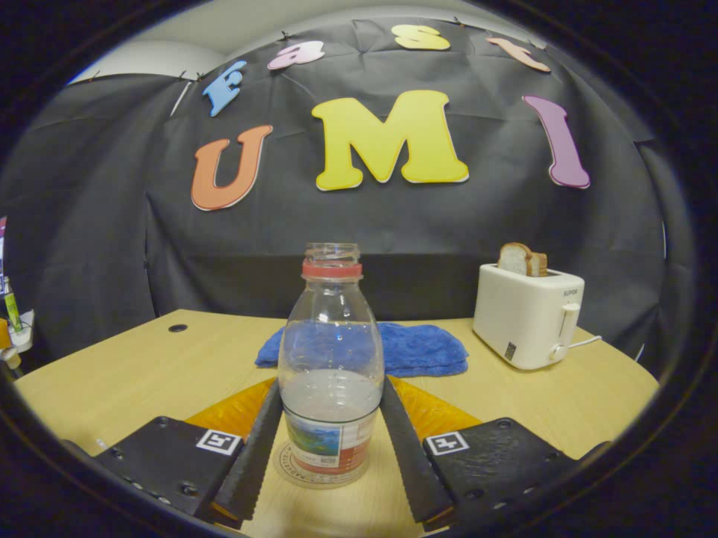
What's the depth of the blue folded cloth at (x=416, y=347) in this frame?
[A] 203 millimetres
[B] 376 millimetres
[B] 376 millimetres
farther from camera: the surface at (x=276, y=283) or the surface at (x=438, y=359)?
[A] the surface at (x=438, y=359)
[B] the surface at (x=276, y=283)
[B] the surface at (x=276, y=283)
Looking at this photo, what's the depth of the surface at (x=291, y=426)?
[A] 202 millimetres
[B] 108 millimetres
[B] 108 millimetres
depth check: the surface at (x=308, y=353) beyond the surface at (x=437, y=333)?
[A] Yes
[B] No
[B] No
depth from camera for the surface at (x=426, y=443)
[A] 64 millimetres
[B] 124 millimetres
[A] 64 millimetres
Guess how far the surface at (x=388, y=221) is from the lens.
[A] 524 millimetres
[B] 277 millimetres
[A] 524 millimetres
Please estimate how far the surface at (x=276, y=283) lies from the blue folded cloth at (x=416, y=347).
[A] 74 millimetres
[B] 132 millimetres
[C] 234 millimetres
[D] 415 millimetres
[D] 415 millimetres
